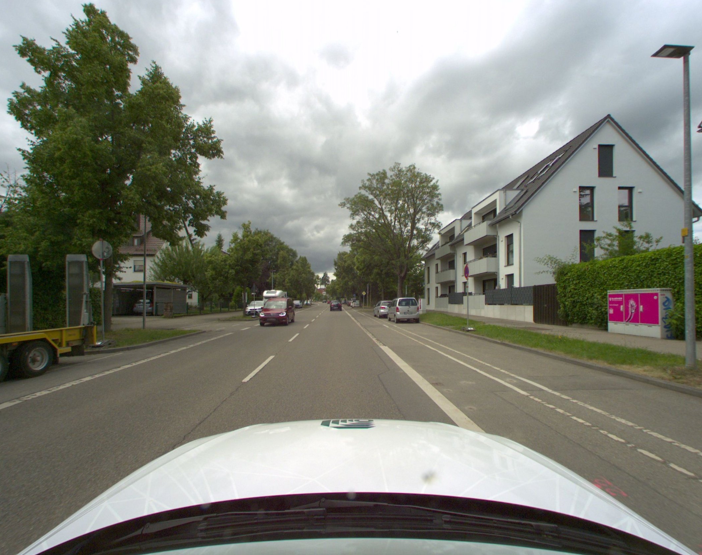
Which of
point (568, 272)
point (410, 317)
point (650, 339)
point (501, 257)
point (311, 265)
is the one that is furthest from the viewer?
point (311, 265)

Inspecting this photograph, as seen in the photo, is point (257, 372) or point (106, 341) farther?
point (106, 341)

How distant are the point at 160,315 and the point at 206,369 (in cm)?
2437

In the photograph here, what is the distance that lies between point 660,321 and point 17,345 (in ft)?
56.0

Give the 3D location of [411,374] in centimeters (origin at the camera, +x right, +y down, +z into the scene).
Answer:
(121, 196, 647)

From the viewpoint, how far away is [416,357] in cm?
844

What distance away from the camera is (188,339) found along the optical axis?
13.0m

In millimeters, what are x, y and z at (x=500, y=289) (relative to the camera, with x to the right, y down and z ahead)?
(10200, 856, 22305)

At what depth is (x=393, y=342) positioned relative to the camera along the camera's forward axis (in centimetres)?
1152

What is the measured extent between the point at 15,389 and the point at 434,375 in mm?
7940

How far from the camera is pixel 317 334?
1481 centimetres

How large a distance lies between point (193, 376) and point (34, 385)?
9.40ft

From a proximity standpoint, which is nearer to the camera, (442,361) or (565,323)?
(442,361)

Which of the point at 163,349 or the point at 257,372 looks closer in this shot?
the point at 257,372

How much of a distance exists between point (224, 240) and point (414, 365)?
52766mm

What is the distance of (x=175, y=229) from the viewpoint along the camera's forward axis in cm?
1548

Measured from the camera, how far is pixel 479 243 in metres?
28.5

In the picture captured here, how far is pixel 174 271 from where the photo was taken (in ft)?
97.8

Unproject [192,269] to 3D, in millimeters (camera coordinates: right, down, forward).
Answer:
(-15470, -712, 30860)

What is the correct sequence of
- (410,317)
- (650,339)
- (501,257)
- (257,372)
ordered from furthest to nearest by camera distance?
1. (501,257)
2. (410,317)
3. (650,339)
4. (257,372)

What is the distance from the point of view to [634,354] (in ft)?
24.8

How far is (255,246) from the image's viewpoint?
27.1 meters

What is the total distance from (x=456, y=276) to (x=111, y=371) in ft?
101
